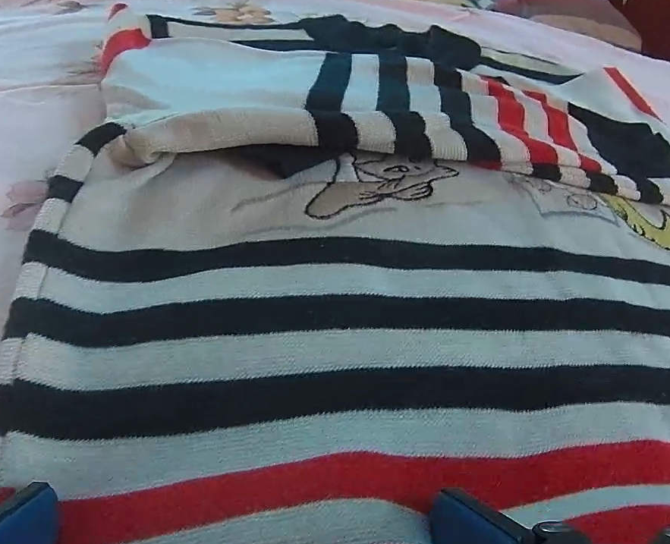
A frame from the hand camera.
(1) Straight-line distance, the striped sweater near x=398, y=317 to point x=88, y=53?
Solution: About 0.327 meters.
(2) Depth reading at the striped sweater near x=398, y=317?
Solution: About 0.198 meters.
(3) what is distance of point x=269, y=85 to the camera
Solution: About 0.301 meters.
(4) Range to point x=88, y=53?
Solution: About 0.378 meters.
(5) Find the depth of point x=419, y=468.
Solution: About 0.150 meters.
